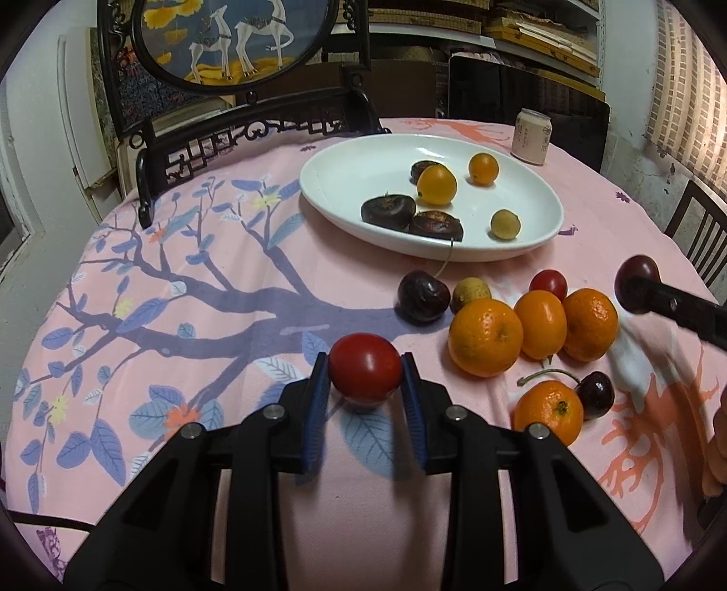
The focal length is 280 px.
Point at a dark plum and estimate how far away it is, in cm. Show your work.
Pixel: (392, 212)
Opposite edges: (362, 205), (414, 215)
Apparent span = √((414 - 362)² + (215 - 205)²) = 53 px
Actual span ≈ 4.0 cm
Distance = focal length × actual span / apparent span = 280 × 4.0 / 53 = 21.1 cm
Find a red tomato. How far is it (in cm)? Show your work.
Pixel: (364, 364)
Opposite edges: (328, 369), (401, 369)
Apparent span = 401 - 328 = 73 px
Actual span ≈ 2.9 cm
Distance = focal length × actual span / apparent span = 280 × 2.9 / 73 = 11.1 cm
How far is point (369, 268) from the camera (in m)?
0.198
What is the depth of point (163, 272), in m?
0.207
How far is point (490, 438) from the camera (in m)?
0.065
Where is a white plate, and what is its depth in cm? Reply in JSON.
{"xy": [354, 171], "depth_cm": 29.6}
